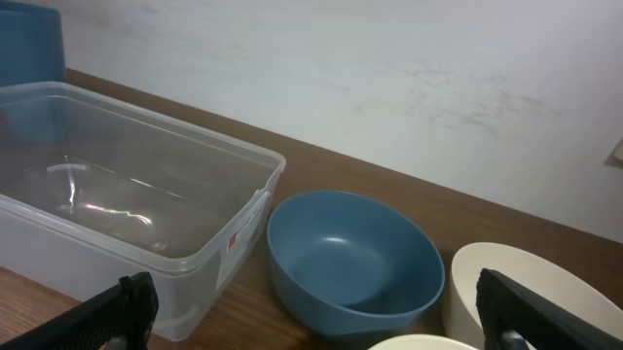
Lining my fingers up with the container near column 137, row 191 takes a sideways move of 0.22 meters to the left.
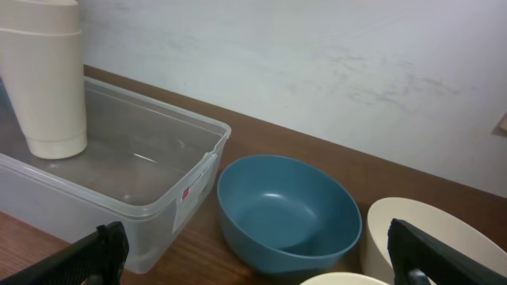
Lining my fingers up with the container near column 136, row 181 takes a sideways move of 0.16 meters to the left.
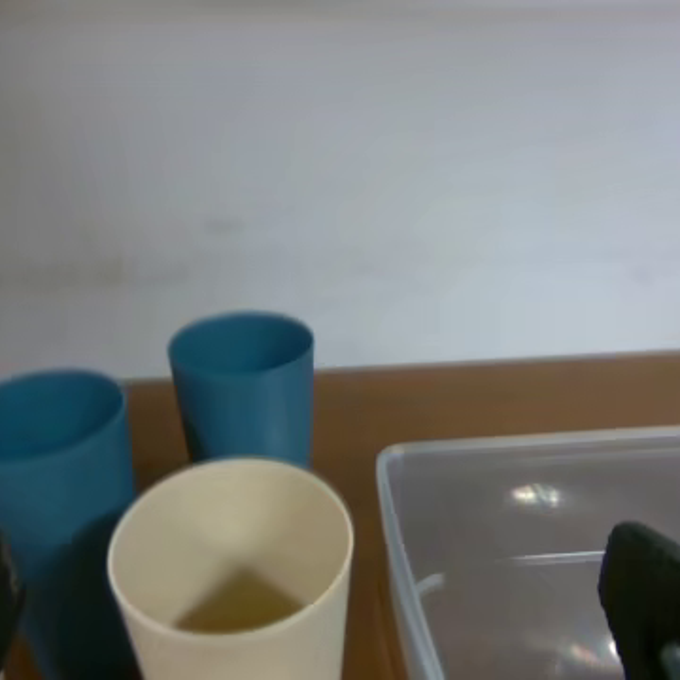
Lining my fingers up with the blue cup near column 240, row 356 takes a sideways move of 0.05 meters to the left.
